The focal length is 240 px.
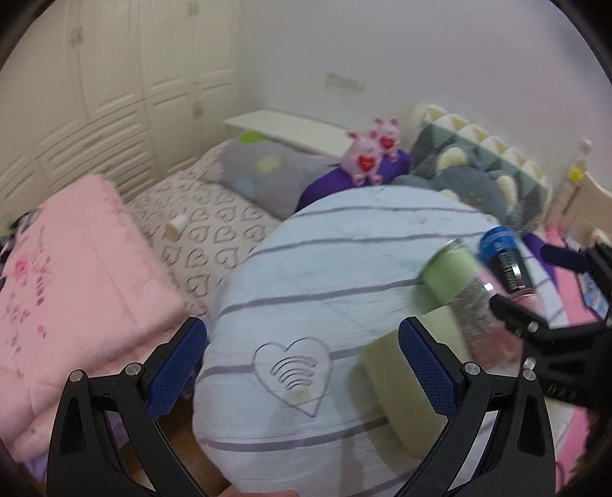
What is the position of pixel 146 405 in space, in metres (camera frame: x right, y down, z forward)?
(-0.050, 0.050, 0.052)

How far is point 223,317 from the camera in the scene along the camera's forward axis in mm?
208

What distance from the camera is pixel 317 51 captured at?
3.268 ft

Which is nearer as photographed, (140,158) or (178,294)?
(178,294)

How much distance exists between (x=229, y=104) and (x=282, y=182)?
116.8 centimetres

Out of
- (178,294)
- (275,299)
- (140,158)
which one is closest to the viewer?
(275,299)

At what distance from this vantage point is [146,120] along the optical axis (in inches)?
43.46

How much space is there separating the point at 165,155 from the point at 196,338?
5.615 feet

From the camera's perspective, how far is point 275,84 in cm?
131.0

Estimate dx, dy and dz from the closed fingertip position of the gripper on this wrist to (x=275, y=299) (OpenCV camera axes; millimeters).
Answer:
(-22, 10, 85)

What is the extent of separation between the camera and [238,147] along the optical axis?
1.06m

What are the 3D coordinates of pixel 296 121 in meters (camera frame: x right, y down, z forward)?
(-0.023, -0.794, 1.290)

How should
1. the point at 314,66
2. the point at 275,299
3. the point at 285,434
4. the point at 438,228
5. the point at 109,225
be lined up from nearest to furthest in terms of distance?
the point at 285,434 → the point at 275,299 → the point at 438,228 → the point at 109,225 → the point at 314,66

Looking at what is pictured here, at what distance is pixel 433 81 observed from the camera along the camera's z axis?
0.75 meters

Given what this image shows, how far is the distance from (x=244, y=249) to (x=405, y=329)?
763mm

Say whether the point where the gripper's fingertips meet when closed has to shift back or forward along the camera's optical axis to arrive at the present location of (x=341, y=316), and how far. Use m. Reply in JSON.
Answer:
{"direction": "forward", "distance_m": 0.078}

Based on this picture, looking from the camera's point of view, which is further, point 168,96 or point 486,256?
point 168,96

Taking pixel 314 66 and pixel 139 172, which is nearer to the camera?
pixel 314 66

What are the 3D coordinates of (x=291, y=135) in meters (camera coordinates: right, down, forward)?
(-0.045, -0.597, 1.115)

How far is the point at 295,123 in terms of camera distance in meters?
1.26

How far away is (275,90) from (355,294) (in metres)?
1.61

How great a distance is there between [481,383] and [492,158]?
1.03 meters

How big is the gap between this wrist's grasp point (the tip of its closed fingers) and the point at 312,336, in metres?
0.07

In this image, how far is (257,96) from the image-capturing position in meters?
1.46

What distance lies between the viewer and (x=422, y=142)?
814 mm

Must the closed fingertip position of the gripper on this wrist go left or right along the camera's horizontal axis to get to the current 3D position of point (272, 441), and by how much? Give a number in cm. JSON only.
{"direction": "left", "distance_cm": 2.0}

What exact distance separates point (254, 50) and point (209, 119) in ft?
2.07
